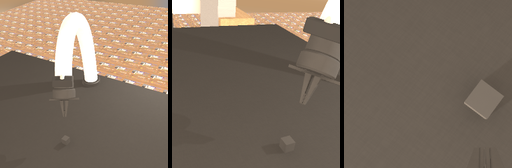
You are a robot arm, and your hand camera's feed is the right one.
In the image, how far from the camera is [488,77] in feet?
0.780

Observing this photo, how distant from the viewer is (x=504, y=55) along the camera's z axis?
238 mm

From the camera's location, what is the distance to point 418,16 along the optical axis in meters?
0.251

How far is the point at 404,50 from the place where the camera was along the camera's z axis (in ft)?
0.817

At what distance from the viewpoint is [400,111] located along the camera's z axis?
0.243 metres

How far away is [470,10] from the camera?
247 mm

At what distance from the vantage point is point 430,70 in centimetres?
24.4

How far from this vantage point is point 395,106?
9.61 inches
